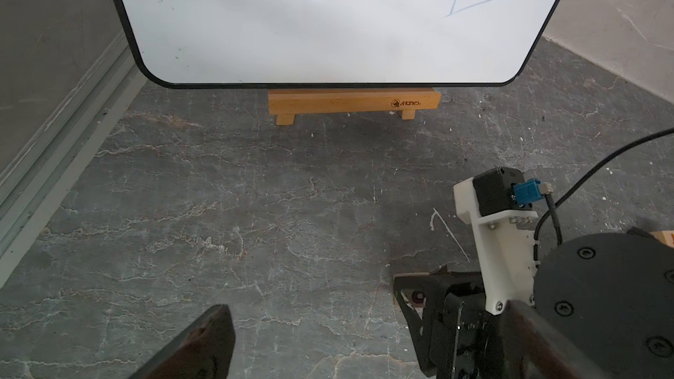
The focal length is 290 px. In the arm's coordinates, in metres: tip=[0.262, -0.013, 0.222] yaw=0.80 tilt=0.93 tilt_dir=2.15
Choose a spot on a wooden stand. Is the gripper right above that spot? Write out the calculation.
Wooden stand: at (291, 102)
Where the gripper would land: (304, 306)
Error right in the image: about -0.033 m
Error up in the image: about 0.170 m
Image right, in the arm's axes = (cos(yaw), sin(yaw)) = (cos(0.80), sin(0.80)) = (0.697, 0.717)
Image up, in the arm's axes = (-sin(yaw), cos(yaw)) = (-0.717, 0.697)
Move = error right * image right + error up * image up = -0.033 * (0.697, 0.717) + 0.170 * (-0.717, 0.697) = (-0.145, 0.095) m
Goal = tip + move = (0.262, -0.013) + (-0.145, 0.095) = (0.117, 0.082) m
Distance to move = sqrt((-0.145)^2 + 0.095^2) = 0.173 m
Lined up (within 0.02 m)? 0.173 >= 0.02, so no
